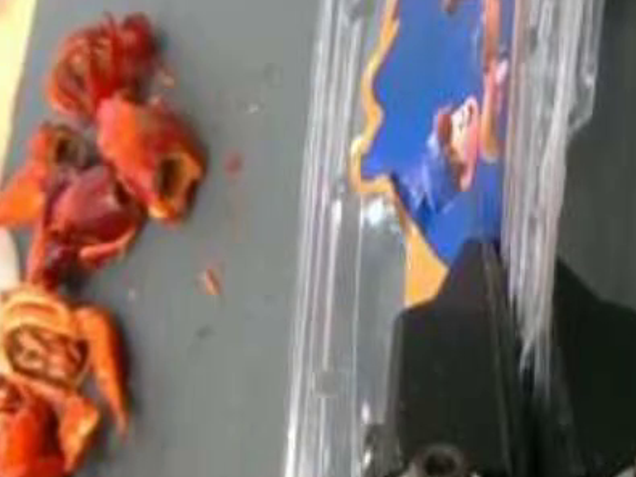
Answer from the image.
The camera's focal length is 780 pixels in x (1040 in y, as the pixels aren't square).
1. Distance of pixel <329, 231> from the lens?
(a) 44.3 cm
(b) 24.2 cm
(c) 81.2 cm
b
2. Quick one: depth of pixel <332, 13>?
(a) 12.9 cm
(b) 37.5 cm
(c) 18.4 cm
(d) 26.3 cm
d
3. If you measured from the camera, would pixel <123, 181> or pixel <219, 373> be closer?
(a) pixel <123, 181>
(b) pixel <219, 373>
b
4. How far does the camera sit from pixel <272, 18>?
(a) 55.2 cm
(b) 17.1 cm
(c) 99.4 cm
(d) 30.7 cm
d
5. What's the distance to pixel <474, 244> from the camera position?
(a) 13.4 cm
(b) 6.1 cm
a
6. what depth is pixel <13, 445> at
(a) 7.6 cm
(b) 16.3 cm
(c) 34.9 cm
c
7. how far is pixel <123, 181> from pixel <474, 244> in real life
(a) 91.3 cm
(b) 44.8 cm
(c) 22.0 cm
c
